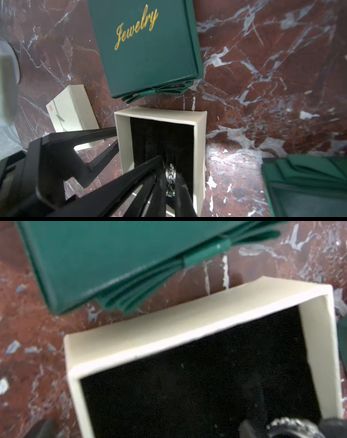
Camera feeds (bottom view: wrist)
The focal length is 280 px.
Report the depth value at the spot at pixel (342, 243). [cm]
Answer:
15.0 centimeters
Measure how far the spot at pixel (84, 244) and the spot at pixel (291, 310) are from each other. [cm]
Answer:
7.6 centimeters
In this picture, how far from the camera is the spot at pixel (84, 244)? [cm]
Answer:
6.0 centimeters
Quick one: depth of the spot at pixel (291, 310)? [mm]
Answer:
105 millimeters
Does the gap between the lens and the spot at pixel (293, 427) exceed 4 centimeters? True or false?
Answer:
true
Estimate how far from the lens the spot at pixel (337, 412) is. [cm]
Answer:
11.2 centimeters
